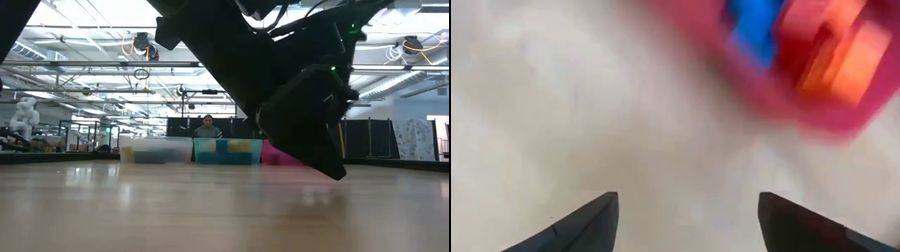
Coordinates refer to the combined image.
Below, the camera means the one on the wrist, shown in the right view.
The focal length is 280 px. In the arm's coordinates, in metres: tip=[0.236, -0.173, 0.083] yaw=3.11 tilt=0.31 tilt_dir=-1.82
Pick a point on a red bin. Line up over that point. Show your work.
Red bin: pixel (832, 93)
Spot straight below the gripper: (669, 174)
Offset right in the image ≈ 0.082 m
Offset up in the image ≈ 0.050 m
Image right, in the arm's axes = (cos(yaw), sin(yaw)) = (cos(3.11), sin(3.11)) = (-1.000, 0.032)
Image up, in the arm's axes = (-sin(yaw), cos(yaw)) = (-0.032, -1.000)
Move = offset right × image right + offset up × image up = 0.082 × (-1.000, 0.032) + 0.050 × (-0.032, -1.000) = (-0.084, -0.047) m
Target = tip + move = (0.236, -0.173) + (-0.084, -0.047) = (0.152, -0.220) m
Distance to move = √((-0.084)² + (-0.047)²) = 0.096 m
Lined up to begin with (within 0.02 m)? 0.096 ≥ 0.02, so no
